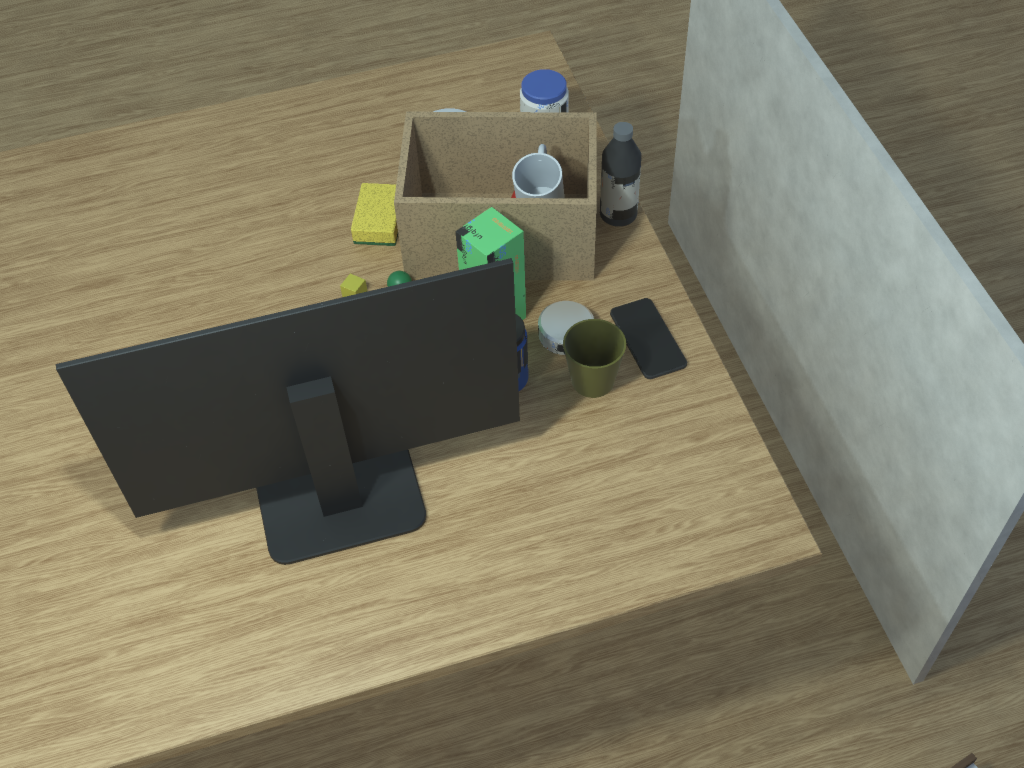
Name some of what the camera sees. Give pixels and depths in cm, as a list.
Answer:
- can [559, 323]: 187.3 cm
- cup [594, 351]: 184.7 cm

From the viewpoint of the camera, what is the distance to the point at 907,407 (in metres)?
1.958

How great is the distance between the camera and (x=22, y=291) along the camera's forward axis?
1.989 m

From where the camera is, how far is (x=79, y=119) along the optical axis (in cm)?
316.8

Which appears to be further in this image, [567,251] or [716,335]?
[716,335]

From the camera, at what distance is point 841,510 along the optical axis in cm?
232.7

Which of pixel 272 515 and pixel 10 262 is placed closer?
pixel 272 515

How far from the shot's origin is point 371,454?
1.676 metres

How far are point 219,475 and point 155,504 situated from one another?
0.095m

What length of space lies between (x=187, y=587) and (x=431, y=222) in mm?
639

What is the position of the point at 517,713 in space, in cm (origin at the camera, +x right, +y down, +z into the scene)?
(1.0, 58.3, 220.2)

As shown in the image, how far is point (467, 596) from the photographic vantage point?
64.84 inches

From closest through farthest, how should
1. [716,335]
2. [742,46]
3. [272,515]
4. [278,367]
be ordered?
1. [278,367]
2. [272,515]
3. [742,46]
4. [716,335]

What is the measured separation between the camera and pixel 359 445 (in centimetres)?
165.2

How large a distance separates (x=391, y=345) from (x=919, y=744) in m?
1.257

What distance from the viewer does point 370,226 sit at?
2.005 metres

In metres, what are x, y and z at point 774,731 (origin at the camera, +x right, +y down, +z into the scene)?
(0.458, 0.606, 2.170)

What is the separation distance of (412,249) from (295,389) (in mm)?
482
